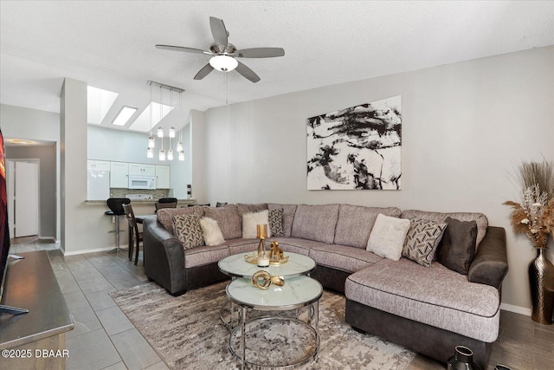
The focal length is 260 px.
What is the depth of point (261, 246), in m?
2.354
